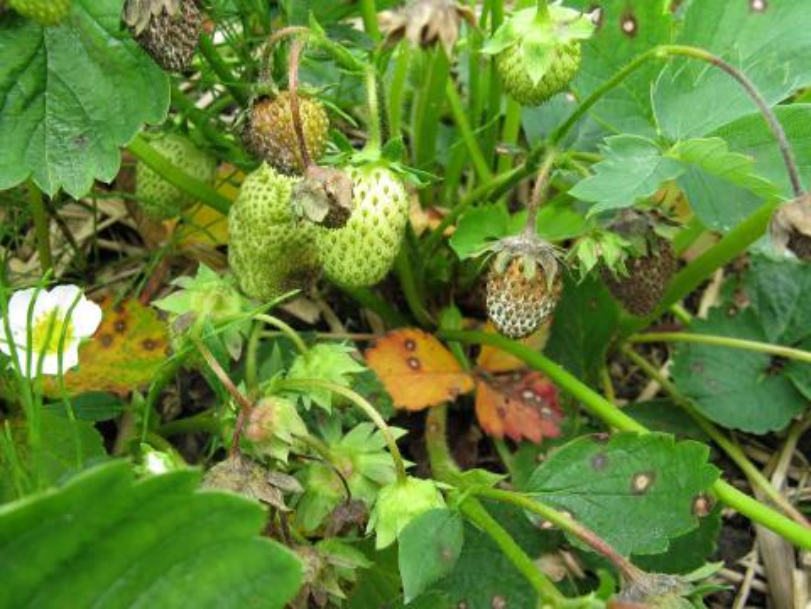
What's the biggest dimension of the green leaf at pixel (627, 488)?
Roughly 3.7 centimeters at its longest.
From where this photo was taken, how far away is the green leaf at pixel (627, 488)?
Estimated at 37.4 centimeters.
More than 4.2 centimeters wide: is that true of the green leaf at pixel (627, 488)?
no
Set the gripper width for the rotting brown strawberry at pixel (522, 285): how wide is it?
Best guess: 1.6 centimeters.
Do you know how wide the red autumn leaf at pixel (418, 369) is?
Close to 2.0 centimeters.
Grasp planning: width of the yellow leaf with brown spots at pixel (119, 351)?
Somewhere near 2.3 centimeters.
